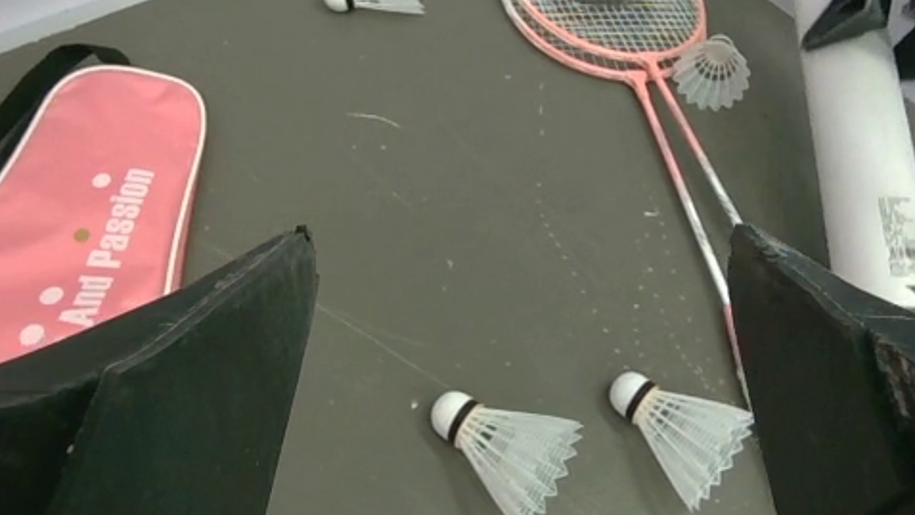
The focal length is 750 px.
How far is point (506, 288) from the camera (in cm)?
49.8
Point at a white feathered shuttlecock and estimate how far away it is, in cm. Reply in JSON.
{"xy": [691, 433], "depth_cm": 44.1}
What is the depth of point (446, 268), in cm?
49.9
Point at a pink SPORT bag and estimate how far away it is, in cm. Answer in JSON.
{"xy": [54, 232], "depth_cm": 43.1}
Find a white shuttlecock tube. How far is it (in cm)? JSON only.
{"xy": [875, 217], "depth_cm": 49.8}
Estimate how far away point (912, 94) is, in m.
0.76
